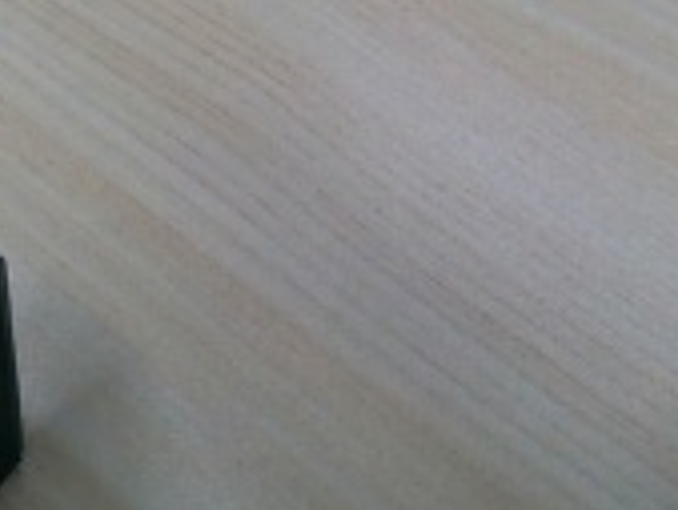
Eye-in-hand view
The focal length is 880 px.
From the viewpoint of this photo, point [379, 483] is 9.5 centimeters away.
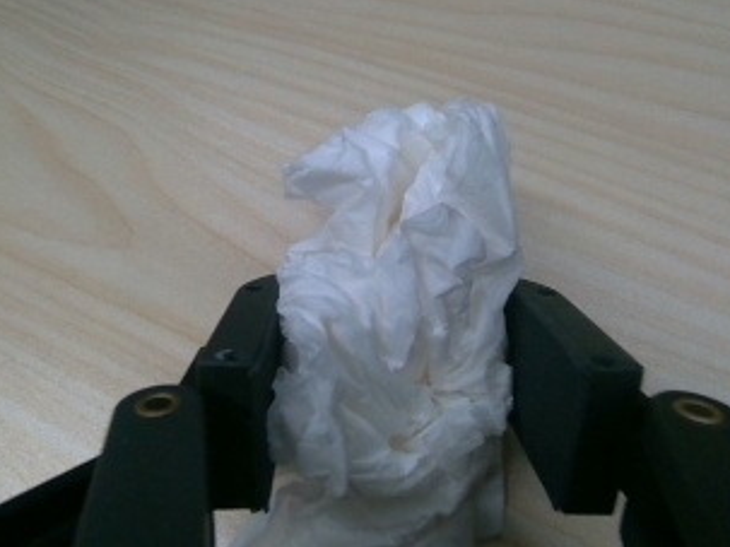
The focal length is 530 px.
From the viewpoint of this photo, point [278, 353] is 8.1 centimeters away.
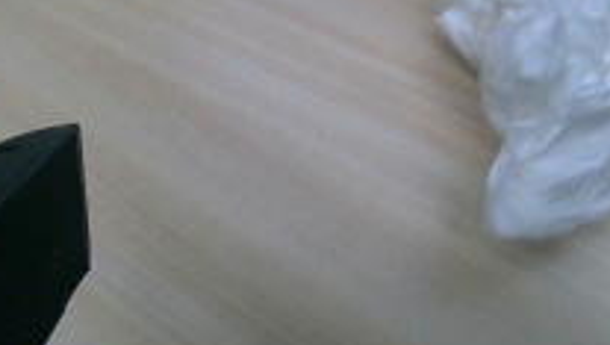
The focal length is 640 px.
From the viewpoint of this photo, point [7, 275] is 7.2 centimeters away.
